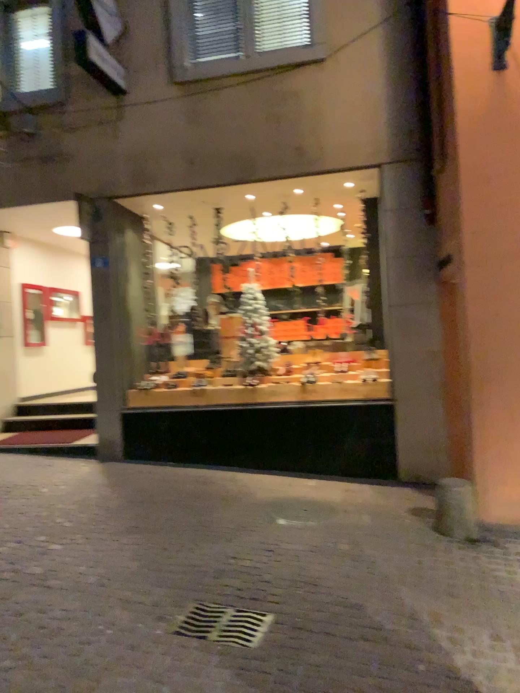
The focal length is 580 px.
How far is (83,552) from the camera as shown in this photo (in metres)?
3.98

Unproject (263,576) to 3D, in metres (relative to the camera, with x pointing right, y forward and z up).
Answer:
(0.02, 3.68, -1.52)

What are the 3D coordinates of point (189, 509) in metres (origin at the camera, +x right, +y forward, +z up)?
(-0.59, 4.93, -1.46)

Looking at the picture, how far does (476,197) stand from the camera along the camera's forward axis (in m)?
4.82

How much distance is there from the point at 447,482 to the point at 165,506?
2.38 metres

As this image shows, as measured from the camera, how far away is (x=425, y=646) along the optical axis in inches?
115

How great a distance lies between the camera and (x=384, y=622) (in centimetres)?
315

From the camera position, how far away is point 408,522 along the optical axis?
15.6 feet

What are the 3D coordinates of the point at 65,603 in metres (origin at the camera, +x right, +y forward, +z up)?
(-1.10, 3.25, -1.50)

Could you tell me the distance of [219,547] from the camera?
13.6 ft

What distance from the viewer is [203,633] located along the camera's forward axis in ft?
9.81

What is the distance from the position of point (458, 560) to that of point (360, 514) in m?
1.02

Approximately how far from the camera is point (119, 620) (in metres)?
3.11

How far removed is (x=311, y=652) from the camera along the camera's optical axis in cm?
282

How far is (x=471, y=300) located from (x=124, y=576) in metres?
3.45
